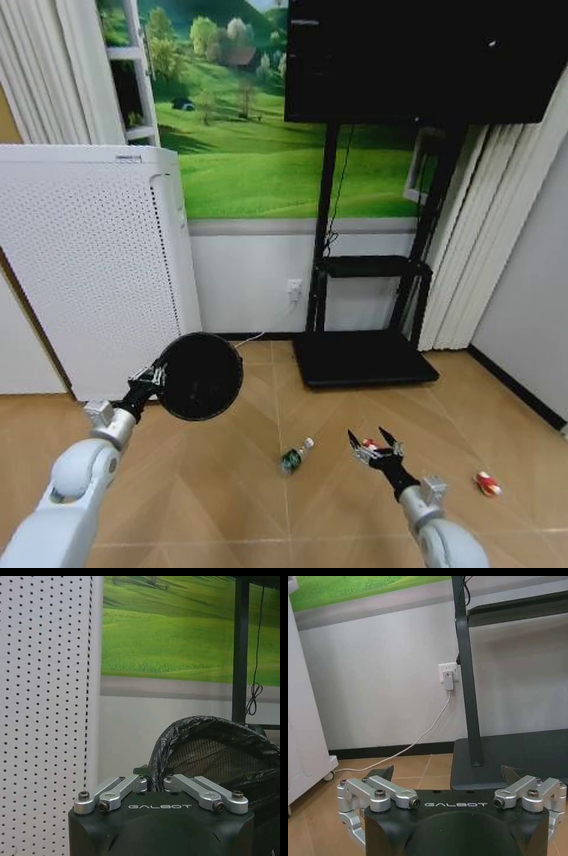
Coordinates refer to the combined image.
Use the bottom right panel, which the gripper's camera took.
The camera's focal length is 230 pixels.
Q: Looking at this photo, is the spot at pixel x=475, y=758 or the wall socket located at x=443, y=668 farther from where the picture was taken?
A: the wall socket located at x=443, y=668
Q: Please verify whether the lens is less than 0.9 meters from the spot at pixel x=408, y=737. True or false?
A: false
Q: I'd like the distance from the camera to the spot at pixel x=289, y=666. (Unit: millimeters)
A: 816 millimeters
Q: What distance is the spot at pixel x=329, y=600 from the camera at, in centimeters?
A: 107.1 centimeters
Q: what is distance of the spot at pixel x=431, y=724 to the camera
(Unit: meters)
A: 1.120 meters
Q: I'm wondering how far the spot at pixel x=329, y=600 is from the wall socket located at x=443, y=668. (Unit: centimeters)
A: 61.2 centimeters
